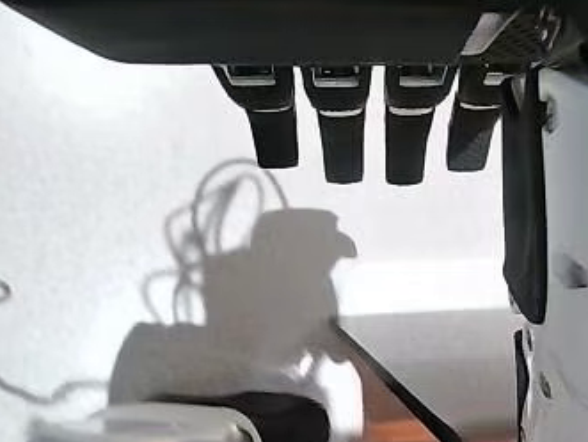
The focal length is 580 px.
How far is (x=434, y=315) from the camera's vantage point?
1.982 ft

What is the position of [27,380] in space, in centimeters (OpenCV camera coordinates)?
(-23.7, 14.5, 56.6)

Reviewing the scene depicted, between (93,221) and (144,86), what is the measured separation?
14.6cm

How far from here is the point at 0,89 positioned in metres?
0.606

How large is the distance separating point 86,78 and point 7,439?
1.128 ft

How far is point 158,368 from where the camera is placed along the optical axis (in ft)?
1.885

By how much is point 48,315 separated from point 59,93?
0.216 meters

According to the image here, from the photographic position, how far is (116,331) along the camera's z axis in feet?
1.896

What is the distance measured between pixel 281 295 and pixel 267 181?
4.67 inches

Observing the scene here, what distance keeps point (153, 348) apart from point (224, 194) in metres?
0.164

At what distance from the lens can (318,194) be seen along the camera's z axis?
612 millimetres

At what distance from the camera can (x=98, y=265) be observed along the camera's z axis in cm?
58.6

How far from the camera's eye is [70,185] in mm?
596

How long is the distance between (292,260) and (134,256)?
152mm

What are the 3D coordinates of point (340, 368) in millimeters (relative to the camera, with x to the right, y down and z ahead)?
(48, 150, 585)

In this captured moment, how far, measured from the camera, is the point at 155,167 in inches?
23.82

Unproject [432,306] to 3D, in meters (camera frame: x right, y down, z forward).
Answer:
(0.149, 0.092, 0.606)

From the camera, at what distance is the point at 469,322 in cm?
60.7
